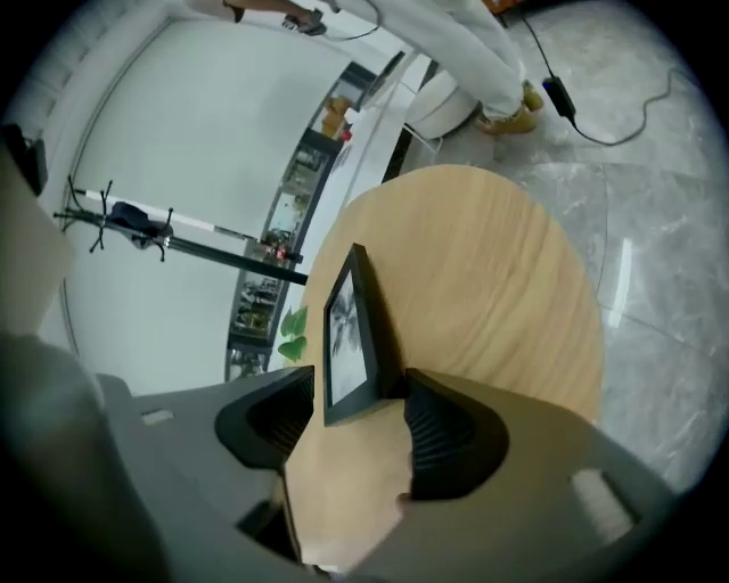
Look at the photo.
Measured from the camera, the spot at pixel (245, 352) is 130.0 cm away.
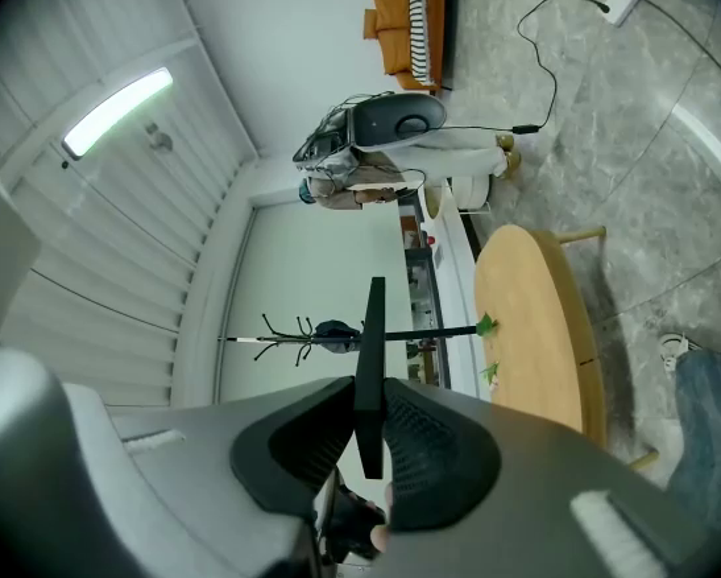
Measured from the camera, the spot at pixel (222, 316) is 193.5 cm away.
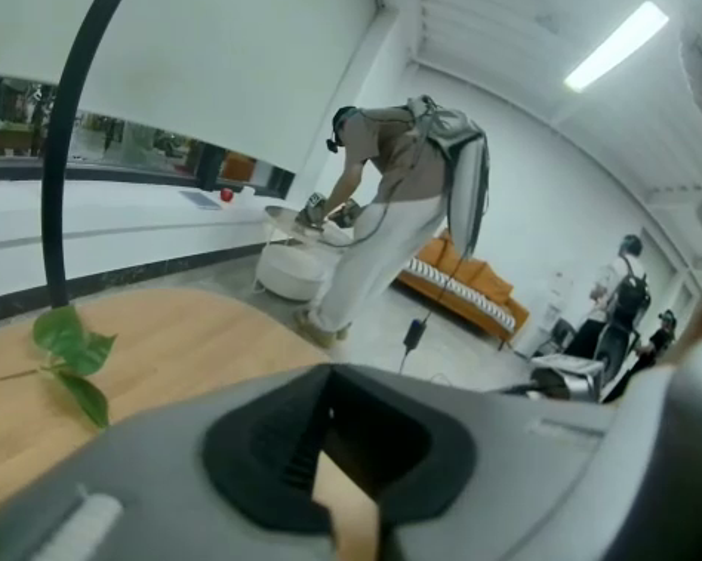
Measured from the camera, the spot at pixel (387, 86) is 194.9 cm away.
